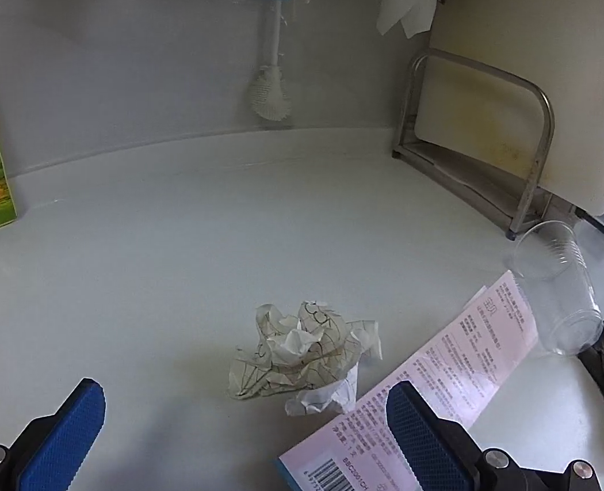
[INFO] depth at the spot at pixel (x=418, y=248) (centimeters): 30.2
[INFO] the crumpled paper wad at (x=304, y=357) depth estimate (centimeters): 13.8
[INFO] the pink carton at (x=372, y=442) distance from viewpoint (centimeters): 13.9
